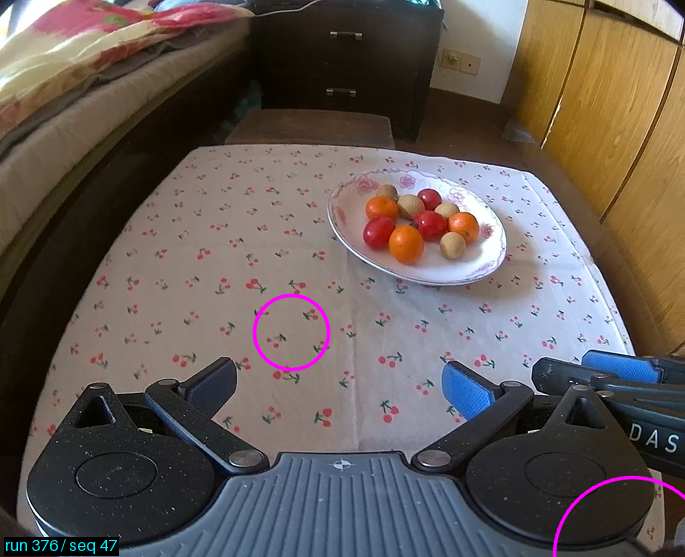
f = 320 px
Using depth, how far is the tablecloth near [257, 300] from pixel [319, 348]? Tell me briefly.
The tablecloth near [257, 300] and pixel [319, 348] are 6.8 cm apart.
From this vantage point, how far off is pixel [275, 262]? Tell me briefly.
Pixel [275, 262] sits 29.0 cm from the camera.
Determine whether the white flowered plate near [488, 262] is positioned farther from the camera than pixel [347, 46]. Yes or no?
no
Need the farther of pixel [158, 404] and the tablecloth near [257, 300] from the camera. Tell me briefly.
Of pixel [158, 404] and the tablecloth near [257, 300], the camera is farther from the tablecloth near [257, 300].
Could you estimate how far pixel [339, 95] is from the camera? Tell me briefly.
From the viewpoint of this photo, pixel [339, 95] is 87.3 cm away.
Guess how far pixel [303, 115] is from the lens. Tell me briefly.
Relative to the camera, pixel [303, 115] sits at a depth of 52.3 cm.
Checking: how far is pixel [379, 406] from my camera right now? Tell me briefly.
The estimated depth of pixel [379, 406] from the camera is 21.3 cm.
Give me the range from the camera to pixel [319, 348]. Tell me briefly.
Measured from the camera, pixel [319, 348] is 24.0 cm away.
